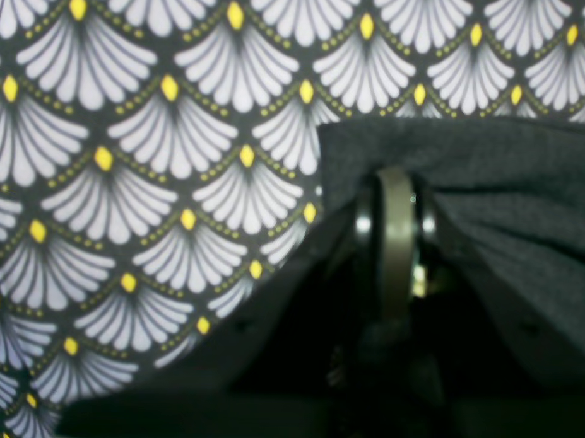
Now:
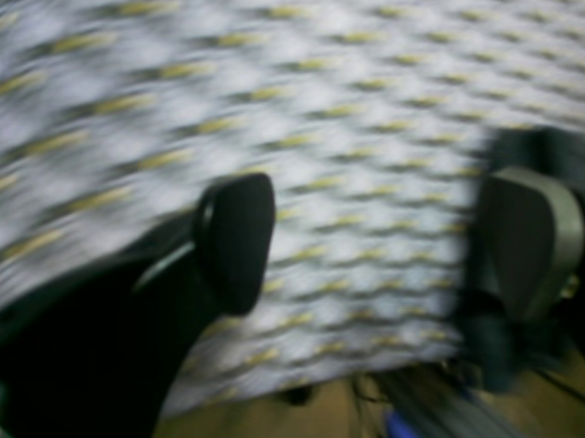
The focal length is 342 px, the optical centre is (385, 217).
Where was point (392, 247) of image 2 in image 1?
hidden
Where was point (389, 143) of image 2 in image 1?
[128, 201]
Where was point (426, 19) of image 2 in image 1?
out of view
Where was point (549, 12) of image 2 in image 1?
out of view
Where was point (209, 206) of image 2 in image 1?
moved
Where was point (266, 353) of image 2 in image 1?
out of view
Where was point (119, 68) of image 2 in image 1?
out of view
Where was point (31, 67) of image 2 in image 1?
out of view
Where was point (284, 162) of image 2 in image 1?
out of view
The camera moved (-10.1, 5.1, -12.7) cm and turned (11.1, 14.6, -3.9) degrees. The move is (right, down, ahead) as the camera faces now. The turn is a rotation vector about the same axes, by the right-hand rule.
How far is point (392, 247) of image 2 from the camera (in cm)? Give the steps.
Same point in image 1: hidden, so can't triangulate
Estimated depth ≈ 21.7 cm
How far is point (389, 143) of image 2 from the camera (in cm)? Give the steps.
Same point in image 1: (128, 201)
Lens distortion: small
With the camera's turn undone = (128, 201) rotated by (-11.1, -14.6, 3.9) degrees = (-47, 247)
Shift in x = -47 - 389 = -436 px
Pixels from centre = -47 - 385 = -432 px
Depth = (focal length * move right - pixels from centre * move ahead) / shift = (342 * (-10.1) - (-432) * (-12.7)) / (-436) = (-3454.2 - 5486.4) / (-436) = -8940.6 / (-436) = 20.5 cm
